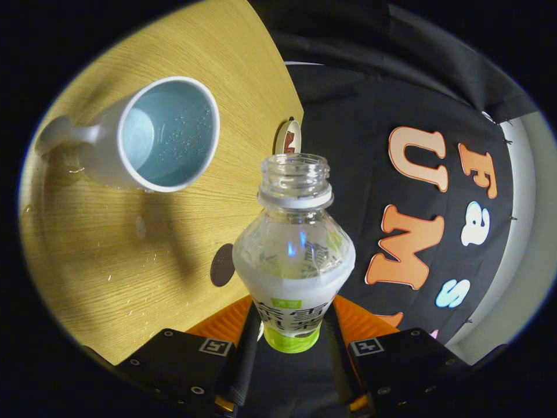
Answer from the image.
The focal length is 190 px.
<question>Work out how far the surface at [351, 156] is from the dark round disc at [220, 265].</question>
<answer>66.2 cm.</answer>
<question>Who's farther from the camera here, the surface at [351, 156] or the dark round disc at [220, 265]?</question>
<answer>The surface at [351, 156].</answer>
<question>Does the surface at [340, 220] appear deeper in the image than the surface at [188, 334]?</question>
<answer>Yes.</answer>
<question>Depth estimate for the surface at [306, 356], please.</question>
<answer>65.3 cm.</answer>
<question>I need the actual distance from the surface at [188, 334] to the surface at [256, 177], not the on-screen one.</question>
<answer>45.4 cm.</answer>
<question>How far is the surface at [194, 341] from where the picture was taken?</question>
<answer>6.6 cm.</answer>
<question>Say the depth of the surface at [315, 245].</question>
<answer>8.1 cm.</answer>
